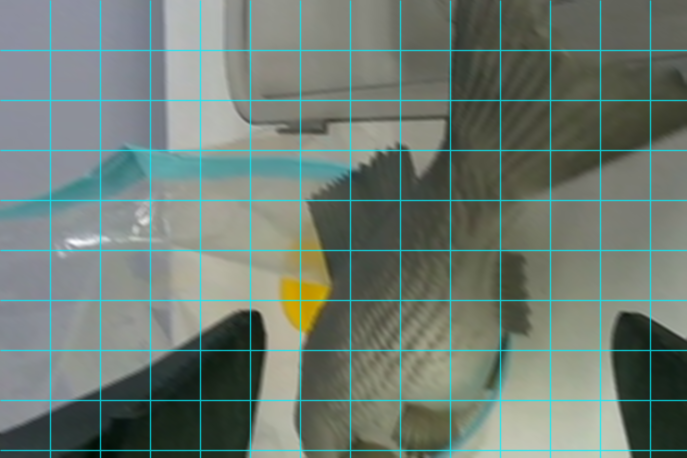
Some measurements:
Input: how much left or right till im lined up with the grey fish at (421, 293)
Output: left 0.4cm
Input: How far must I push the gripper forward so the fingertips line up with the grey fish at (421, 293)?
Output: roughly 1.7cm
